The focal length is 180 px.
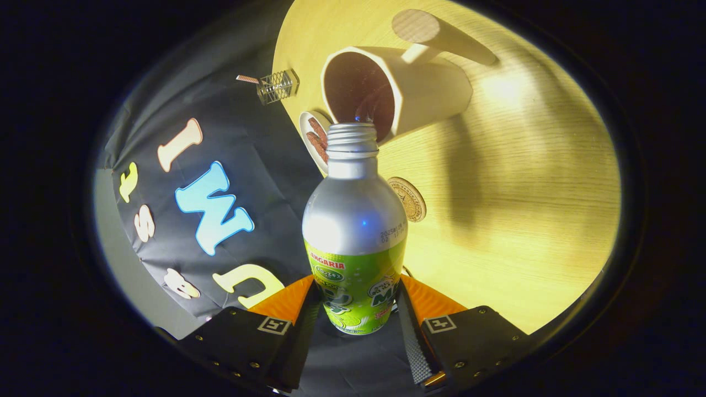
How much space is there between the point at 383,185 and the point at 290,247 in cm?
69.8

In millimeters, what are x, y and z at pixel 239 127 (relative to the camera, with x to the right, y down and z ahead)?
(-532, -401, 598)

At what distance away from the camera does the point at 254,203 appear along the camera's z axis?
642mm

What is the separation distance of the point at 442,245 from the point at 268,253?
0.651m

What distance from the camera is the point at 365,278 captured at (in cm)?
9.4

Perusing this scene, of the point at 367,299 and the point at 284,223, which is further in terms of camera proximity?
the point at 284,223

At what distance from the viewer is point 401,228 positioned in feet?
0.312

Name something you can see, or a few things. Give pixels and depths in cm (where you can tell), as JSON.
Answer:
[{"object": "bottle", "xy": [354, 237], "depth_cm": 8.3}, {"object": "cup", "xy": [395, 88]}, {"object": "small plate", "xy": [314, 137], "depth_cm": 44.7}, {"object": "round coaster", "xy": [407, 198], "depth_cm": 32.2}]

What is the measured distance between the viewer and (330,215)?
0.084 metres

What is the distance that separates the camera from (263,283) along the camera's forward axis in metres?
0.649

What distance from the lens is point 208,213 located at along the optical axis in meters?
0.571

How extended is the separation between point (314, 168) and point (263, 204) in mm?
268

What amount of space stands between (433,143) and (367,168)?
16.6 cm

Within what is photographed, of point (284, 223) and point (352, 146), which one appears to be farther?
point (284, 223)

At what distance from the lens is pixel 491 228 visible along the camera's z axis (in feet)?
0.662

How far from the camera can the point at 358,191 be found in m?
0.087

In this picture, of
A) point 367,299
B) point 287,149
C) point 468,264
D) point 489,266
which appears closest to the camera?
point 367,299

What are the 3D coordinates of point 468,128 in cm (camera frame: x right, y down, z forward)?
(12.0, -9.7, 15.6)
